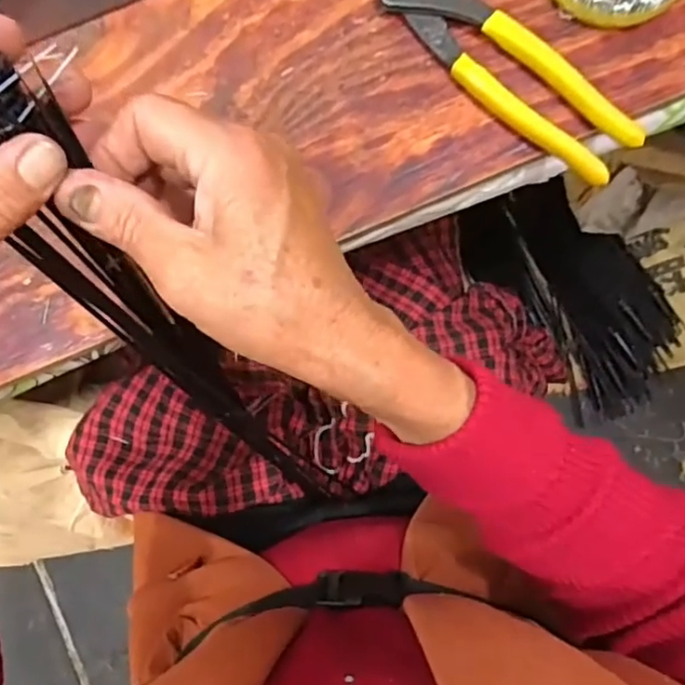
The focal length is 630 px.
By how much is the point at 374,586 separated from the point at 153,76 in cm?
33.4

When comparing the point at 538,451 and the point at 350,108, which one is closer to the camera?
the point at 538,451

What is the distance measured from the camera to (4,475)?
0.767 m

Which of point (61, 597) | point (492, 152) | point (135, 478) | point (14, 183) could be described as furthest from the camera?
point (61, 597)

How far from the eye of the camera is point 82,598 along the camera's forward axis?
3.766 feet

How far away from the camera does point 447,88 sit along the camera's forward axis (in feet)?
1.281

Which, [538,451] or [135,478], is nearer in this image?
[538,451]

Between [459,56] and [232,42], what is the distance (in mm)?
133

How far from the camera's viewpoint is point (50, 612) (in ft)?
3.698

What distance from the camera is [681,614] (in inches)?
10.00

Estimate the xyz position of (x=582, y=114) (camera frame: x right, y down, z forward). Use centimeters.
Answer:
(13.1, -12.3, 38.3)

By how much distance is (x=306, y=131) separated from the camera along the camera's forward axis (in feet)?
1.280

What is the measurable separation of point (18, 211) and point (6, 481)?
684 mm

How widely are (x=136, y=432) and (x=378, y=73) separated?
1.104ft

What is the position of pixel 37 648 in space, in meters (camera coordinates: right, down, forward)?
(-0.602, 0.603, 1.120)

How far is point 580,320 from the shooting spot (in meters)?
1.102

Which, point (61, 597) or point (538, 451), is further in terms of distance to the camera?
point (61, 597)

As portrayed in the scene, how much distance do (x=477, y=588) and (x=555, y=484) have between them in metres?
0.159

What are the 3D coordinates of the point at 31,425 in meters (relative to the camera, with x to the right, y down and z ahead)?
(-0.340, 0.092, 0.650)

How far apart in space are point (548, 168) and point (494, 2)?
97 millimetres

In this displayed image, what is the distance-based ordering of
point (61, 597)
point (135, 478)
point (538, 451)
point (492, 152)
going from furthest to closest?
point (61, 597) → point (135, 478) → point (492, 152) → point (538, 451)

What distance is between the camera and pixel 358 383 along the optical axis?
0.236 metres

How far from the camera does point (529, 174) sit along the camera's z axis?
41.4 centimetres
